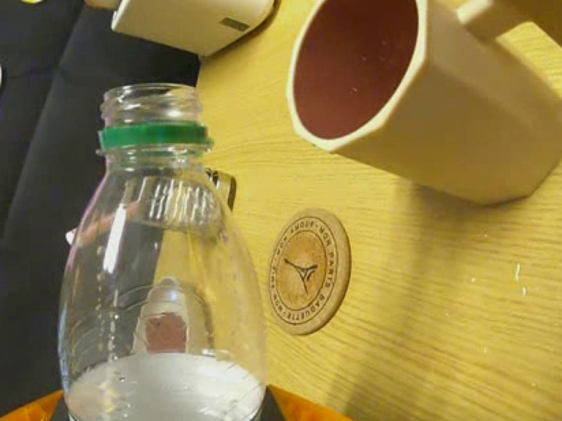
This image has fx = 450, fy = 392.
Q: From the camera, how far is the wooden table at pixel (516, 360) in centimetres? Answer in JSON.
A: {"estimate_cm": 16.8}
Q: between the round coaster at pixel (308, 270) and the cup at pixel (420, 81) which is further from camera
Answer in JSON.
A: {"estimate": "round coaster"}
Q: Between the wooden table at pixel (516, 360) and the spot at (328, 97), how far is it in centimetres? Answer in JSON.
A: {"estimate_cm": 15.3}
